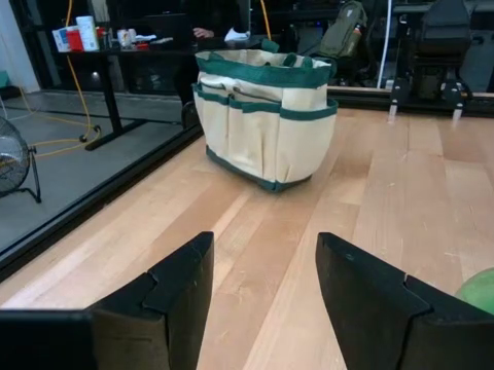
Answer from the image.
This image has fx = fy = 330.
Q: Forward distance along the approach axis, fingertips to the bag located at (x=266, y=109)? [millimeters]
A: The bag located at (x=266, y=109) lies ahead of the gripper tips, along the gripper axis, by 263 mm.
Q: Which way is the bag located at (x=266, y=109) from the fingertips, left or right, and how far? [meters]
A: The lateral offset of the bag located at (x=266, y=109) from the gripper fingertips is 0.023 m to the right.
